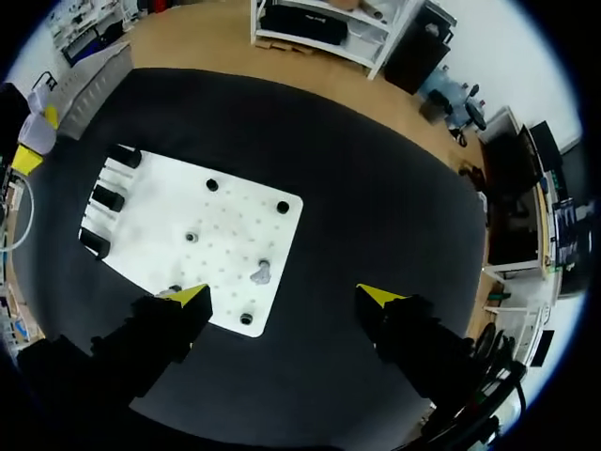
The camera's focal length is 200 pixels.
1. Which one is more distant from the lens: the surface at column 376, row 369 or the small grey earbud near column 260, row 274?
surface at column 376, row 369
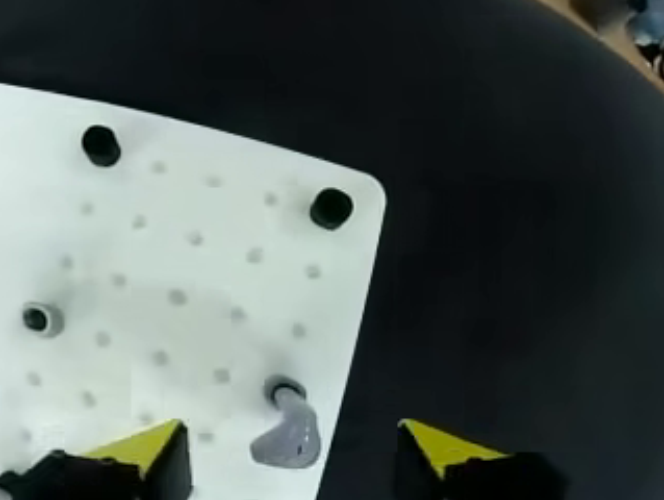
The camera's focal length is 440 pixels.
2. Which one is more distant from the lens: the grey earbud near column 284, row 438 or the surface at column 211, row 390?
surface at column 211, row 390
